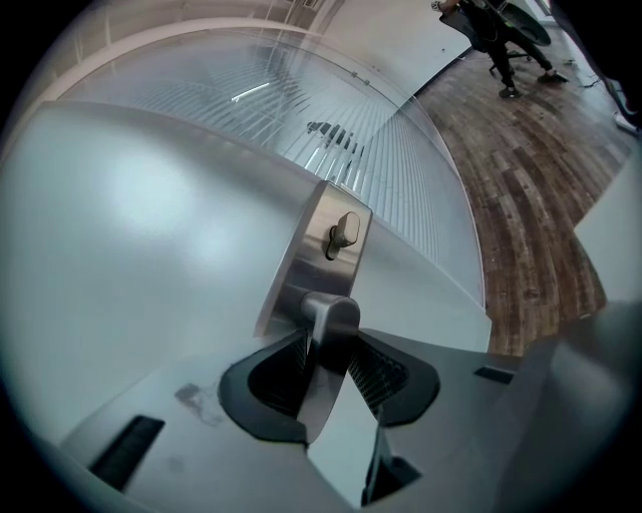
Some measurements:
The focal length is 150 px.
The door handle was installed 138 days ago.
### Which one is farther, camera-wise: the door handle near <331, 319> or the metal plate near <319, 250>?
The metal plate, I'd say.

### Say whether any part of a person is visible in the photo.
Yes, part of a person is visible.

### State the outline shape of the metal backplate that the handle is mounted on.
Roughly rectangular

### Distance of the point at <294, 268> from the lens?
12 centimeters from the camera.

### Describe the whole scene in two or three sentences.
A gripper with black-padded fingers is at a metal door handle mounted on a pale door. Beyond it is a ribbed, translucent panel. At the upper right, a person in dark clothes is on a wood-plank floor near a chair.

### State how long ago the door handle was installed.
138 days ago

